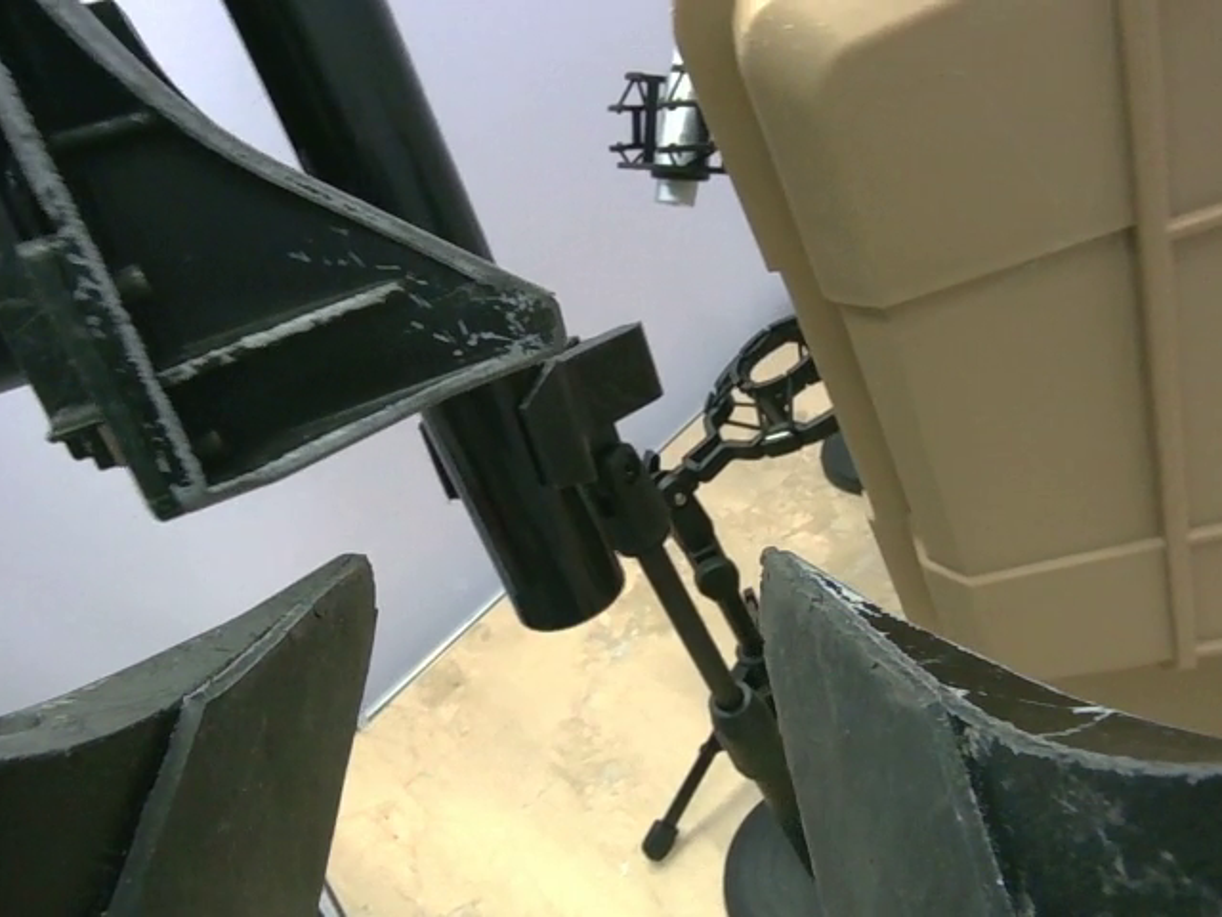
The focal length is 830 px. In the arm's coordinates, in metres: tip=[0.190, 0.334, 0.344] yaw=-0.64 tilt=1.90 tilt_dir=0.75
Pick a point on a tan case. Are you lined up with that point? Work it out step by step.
Tan case: at (1051, 180)
Going straight down, the gripper lands: below the picture
Error right in the picture ≈ 0.108 m
Error up in the picture ≈ 0.024 m
Picture right, in the arm's axes = (cos(yaw), sin(yaw)) = (cos(-0.64), sin(-0.64)) = (0.802, -0.597)
Picture up, in the arm's axes = (-sin(yaw), cos(yaw)) = (0.597, 0.802)
Move = error right × picture right + error up × picture up = 0.108 × (0.802, -0.597) + 0.024 × (0.597, 0.802) = (0.101, -0.045) m
Target = tip + move = (0.190, 0.334) + (0.101, -0.045) = (0.291, 0.289) m
Length of the move = √(0.101² + (-0.045)²) = 0.111 m
Lined up (within 0.02 m)? 0.111 ≥ 0.02, so no
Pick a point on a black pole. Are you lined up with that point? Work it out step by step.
Black pole: at (325, 48)
Going straight down, the gripper lands: below the picture
Error right in the picture ≈ 0.000 m
Error up in the picture ≈ 0.066 m
Picture right, in the arm's axes = (cos(yaw), sin(yaw)) = (cos(-0.64), sin(-0.64)) = (0.802, -0.597)
Picture up, in the arm's axes = (-sin(yaw), cos(yaw)) = (0.597, 0.802)
Move = error right × picture right + error up × picture up = 0.000 × (0.802, -0.597) + 0.066 × (0.597, 0.802) = (0.039, 0.053) m
Target = tip + move = (0.190, 0.334) + (0.039, 0.053) = (0.229, 0.387) m
Length of the move = √(0.039² + 0.053²) = 0.066 m
Lined up (within 0.02 m)? 0.066 ≥ 0.02, so no
